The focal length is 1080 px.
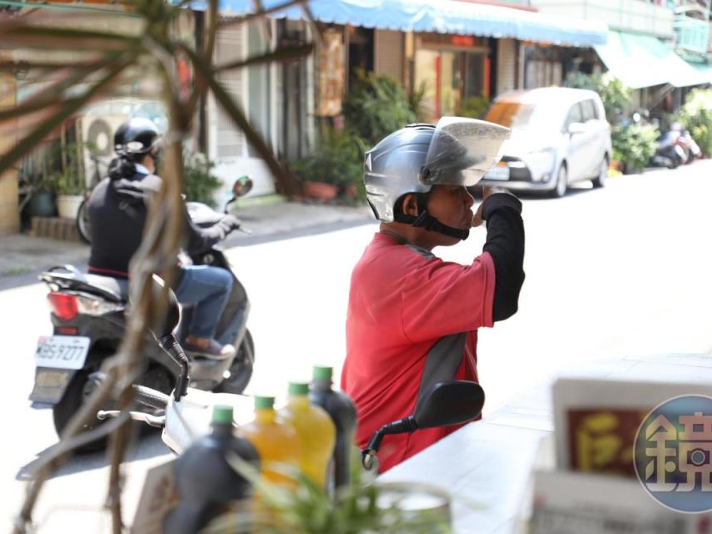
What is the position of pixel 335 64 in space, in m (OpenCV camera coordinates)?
(-0.33, -3.18, 16.94)

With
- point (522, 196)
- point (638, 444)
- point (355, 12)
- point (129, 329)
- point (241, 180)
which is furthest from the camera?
point (522, 196)

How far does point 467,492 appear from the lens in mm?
2155

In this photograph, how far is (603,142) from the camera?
65.2ft

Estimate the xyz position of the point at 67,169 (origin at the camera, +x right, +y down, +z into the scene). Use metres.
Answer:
(-3.24, -1.09, 12.17)

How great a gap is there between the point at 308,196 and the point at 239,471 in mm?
347

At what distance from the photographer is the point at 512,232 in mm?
2943

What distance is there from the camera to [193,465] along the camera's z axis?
1297mm

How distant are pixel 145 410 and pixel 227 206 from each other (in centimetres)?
173

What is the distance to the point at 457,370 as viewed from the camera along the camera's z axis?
2897 mm

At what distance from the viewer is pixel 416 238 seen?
3.01m

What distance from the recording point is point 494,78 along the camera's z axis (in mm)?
24798

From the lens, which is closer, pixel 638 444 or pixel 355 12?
pixel 638 444

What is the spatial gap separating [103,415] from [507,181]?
49.8 feet

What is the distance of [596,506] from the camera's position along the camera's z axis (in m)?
1.30

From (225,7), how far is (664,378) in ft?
32.2

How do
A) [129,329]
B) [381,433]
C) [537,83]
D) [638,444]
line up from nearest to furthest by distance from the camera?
[129,329]
[638,444]
[381,433]
[537,83]

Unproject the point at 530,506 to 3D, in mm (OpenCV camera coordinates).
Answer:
(221, 303, 1362)

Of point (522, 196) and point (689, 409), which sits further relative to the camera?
point (522, 196)

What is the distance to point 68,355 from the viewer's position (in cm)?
486

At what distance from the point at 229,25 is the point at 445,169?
5.91 feet

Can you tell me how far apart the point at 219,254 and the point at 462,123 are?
10.6 ft

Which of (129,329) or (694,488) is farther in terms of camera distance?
(694,488)
